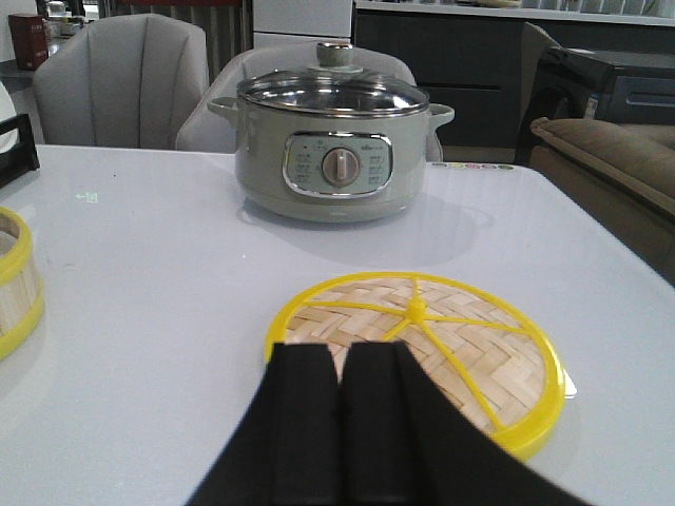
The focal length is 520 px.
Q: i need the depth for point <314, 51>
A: around 102.4 centimeters
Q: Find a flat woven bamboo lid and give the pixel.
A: <443, 337>
